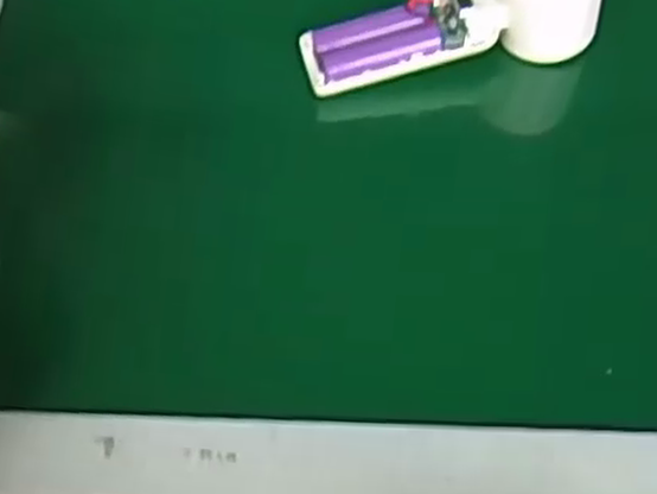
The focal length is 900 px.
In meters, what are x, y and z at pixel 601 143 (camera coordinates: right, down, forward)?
(0.241, -0.091, 0.816)

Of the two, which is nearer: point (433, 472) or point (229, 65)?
point (433, 472)

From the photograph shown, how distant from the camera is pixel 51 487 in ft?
1.222

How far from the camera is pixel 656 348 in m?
0.807

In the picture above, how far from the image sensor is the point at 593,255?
85.1 centimetres

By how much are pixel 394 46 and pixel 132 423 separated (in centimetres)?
24.8

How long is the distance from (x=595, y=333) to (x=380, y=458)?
517mm

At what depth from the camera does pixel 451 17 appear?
50.4cm

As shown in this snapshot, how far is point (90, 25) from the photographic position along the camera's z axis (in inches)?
25.65

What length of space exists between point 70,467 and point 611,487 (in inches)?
8.86

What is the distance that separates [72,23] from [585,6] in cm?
35.1

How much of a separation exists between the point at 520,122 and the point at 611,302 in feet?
1.096

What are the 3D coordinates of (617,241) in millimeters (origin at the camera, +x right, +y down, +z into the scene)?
(263, -4, 836)

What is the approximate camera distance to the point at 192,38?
67.5cm

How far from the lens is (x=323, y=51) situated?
0.506 meters

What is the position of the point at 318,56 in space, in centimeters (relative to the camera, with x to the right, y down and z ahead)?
(-0.6, -10.4, 50.5)

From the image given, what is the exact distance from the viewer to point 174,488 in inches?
14.90

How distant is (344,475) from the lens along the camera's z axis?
38.0cm
